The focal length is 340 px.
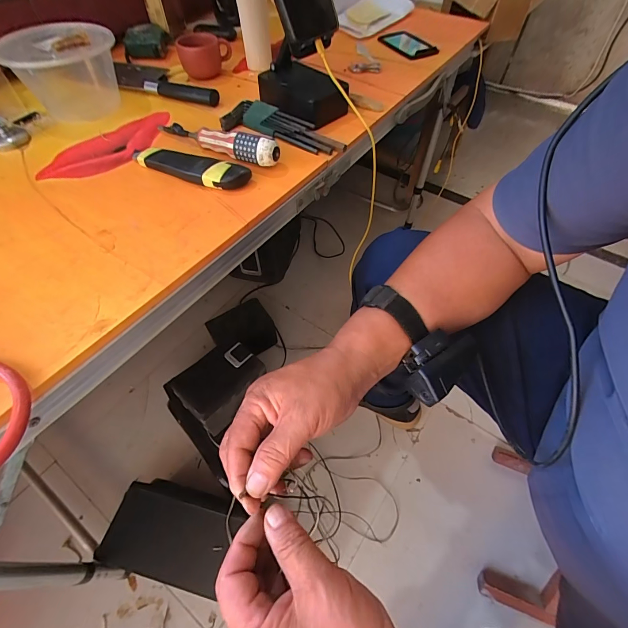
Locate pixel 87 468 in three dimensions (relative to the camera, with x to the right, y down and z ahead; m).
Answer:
(-0.474, 0.322, 0.704)

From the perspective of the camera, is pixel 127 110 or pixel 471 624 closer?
pixel 127 110

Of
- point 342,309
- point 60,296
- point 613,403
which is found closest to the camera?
point 613,403

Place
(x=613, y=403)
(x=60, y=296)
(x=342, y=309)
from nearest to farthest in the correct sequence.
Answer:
(x=613, y=403)
(x=60, y=296)
(x=342, y=309)

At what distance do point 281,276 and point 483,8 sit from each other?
712 mm

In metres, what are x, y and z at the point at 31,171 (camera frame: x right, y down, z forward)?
(-0.339, -0.171, 0.405)

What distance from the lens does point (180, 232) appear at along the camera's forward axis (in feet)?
1.129

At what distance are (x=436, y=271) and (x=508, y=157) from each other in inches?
54.89

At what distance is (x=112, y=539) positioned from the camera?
0.532 metres

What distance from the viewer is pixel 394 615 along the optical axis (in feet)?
1.917

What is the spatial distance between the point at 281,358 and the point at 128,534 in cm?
46.1

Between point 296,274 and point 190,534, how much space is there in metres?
0.667

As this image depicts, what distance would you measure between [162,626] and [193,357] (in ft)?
1.683

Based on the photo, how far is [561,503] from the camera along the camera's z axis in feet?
0.947

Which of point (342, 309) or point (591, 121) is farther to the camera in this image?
point (342, 309)

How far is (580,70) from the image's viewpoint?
128.0cm

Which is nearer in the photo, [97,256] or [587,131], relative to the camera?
[587,131]

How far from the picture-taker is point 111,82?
496mm

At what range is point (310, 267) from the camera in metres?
1.014

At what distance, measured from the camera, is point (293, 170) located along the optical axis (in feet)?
1.373

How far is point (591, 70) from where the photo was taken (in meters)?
1.268

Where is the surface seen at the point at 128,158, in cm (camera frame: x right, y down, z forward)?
(-23.5, -19.6, 42.6)

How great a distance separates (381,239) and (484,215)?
0.135 m
